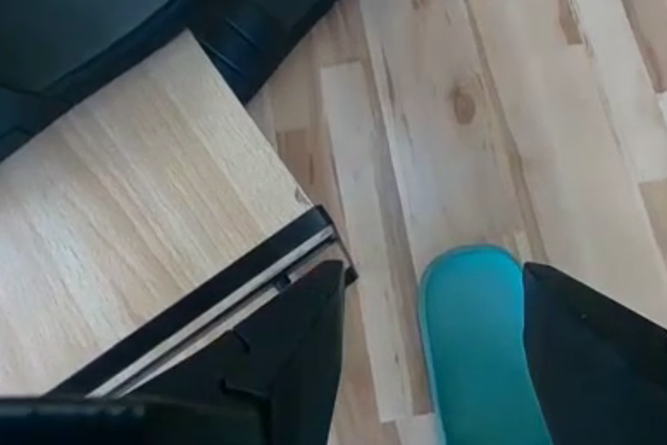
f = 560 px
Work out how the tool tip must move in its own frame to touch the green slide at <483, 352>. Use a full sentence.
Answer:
The gripper-frame move from the fingertips to the green slide at <483, 352> is 2.1 in to the right, 7.0 in down and 8.9 in forward.
